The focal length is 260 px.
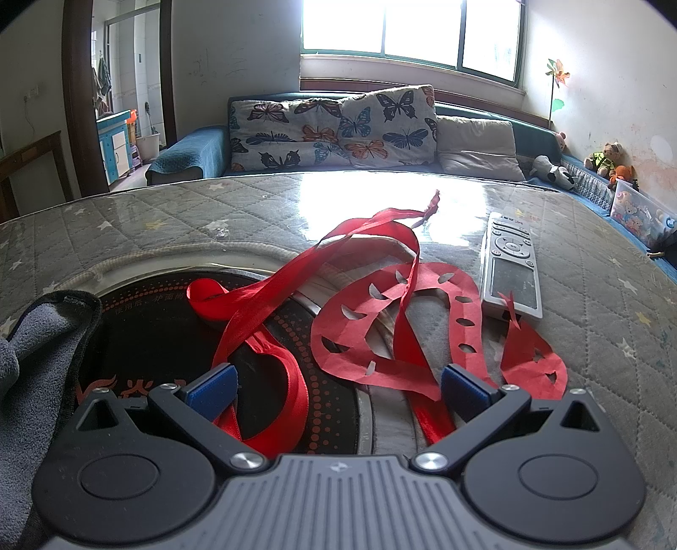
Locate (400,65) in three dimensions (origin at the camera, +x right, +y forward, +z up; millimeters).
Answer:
(376, 1383, 1232)

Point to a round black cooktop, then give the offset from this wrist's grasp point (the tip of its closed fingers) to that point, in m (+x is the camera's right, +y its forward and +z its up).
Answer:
[161, 330], offset (-0.124, 0.023, -0.012)

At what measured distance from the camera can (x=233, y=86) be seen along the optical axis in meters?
1.037

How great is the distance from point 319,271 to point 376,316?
0.206 ft

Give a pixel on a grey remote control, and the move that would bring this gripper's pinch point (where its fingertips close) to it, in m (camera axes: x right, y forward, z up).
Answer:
[510,267], offset (0.152, 0.084, 0.030)

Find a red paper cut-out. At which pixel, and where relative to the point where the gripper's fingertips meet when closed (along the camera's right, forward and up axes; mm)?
(457, 305), offset (86, 60, 3)

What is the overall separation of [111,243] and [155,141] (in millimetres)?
1267

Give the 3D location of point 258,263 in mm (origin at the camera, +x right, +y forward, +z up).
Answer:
(-70, 227, -3)

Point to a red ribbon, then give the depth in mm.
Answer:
(271, 296), 176 mm

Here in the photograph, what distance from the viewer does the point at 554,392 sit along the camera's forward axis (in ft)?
0.389

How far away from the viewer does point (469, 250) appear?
0.861ft

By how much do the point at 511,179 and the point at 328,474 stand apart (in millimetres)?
1468

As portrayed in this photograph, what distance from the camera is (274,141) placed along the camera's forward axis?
103.3 centimetres

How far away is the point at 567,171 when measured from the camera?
1.162 meters

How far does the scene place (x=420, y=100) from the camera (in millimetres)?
1014

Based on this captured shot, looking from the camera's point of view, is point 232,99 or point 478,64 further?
point 478,64

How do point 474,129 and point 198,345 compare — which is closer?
point 198,345

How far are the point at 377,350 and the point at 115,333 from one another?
0.183m

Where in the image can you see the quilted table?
(593, 296)

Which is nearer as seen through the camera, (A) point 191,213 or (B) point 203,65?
(A) point 191,213

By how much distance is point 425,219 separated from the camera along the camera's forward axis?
1.020ft

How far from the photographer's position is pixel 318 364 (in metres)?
0.144

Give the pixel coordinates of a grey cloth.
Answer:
(38, 351)
